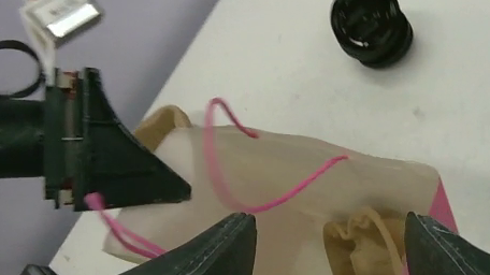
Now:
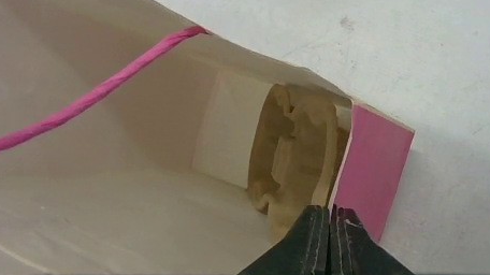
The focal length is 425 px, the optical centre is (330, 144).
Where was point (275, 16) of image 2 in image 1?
[360, 113]
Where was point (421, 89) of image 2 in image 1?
[488, 166]
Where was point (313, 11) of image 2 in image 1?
[390, 105]
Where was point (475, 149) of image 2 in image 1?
out of view
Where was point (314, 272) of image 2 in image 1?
on the gripper
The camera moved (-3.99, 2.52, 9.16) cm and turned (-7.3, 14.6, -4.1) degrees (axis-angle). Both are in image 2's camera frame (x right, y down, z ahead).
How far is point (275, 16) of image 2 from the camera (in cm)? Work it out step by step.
Same point in image 1: (360, 113)
Lens distortion: small
Corrected for the turn = (360, 113) rotated by (7.3, -14.6, 4.1) degrees = (254, 55)
Shift in y = 55 - 16 = 39 px
Pixels from centre = 55 - 144 = -89 px
Depth = (focal length * move down - pixels from centre * move ahead) / shift = (425 * 2.52 - (-89) * 9.16) / 39 = (1071 - (-815.24)) / 39 = 1886.24 / 39 = 48.4 cm
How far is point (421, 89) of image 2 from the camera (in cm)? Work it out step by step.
Same point in image 1: (488, 166)
Lens distortion: small
Corrected for the turn = (488, 166) rotated by (7.3, -14.6, 4.1) degrees = (373, 119)
Shift in x = 373 - 421 = -48 px
Pixels from centre = 373 - 330 = 43 px
Depth = (focal length * move right - pixels from centre * move ahead) / shift = (425 * (-3.99) - 43 * 9.16) / (-48) = (-1695.75 - 393.88) / (-48) = -2089.63 / (-48) = 43.5 cm
